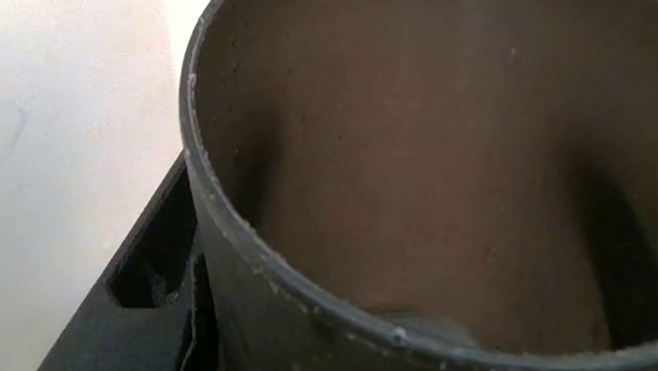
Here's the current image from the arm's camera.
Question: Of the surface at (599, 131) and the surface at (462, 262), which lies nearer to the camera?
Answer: surface at (599, 131)

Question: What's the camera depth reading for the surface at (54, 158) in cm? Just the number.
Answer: 14.6

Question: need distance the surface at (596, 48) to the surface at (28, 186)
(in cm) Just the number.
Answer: 11.9

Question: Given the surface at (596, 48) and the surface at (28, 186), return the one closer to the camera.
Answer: surface at (596, 48)

